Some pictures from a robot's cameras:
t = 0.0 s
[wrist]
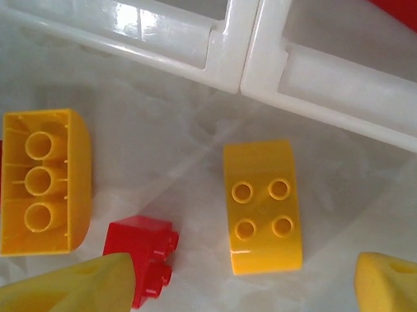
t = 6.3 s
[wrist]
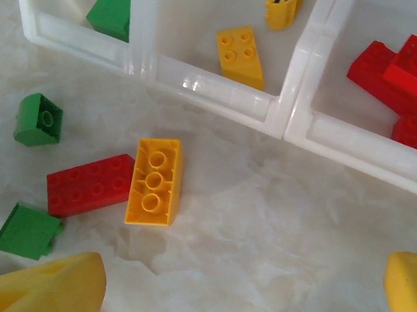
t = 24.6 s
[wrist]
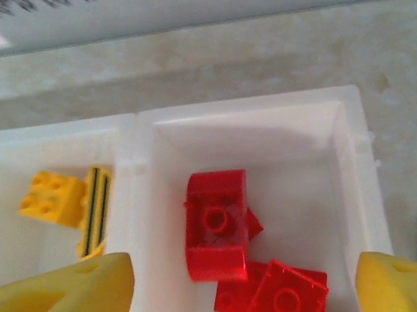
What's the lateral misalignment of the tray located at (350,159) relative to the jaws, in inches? right 2.1
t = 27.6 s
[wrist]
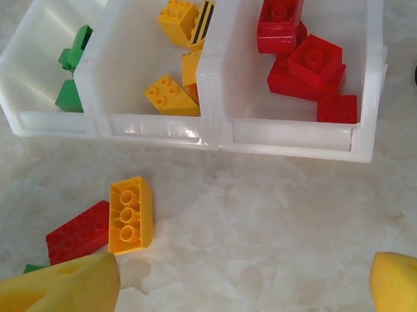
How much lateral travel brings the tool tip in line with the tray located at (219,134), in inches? left 0.7
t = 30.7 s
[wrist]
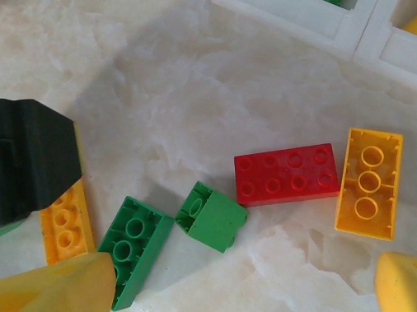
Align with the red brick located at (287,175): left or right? right
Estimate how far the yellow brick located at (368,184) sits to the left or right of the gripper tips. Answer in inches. right 3.0
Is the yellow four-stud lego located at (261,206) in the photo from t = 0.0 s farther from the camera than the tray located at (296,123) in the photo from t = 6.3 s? nope
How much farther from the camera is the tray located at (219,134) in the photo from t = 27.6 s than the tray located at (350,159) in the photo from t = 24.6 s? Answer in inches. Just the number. 4.0
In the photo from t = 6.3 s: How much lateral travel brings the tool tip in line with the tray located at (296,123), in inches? right 1.4
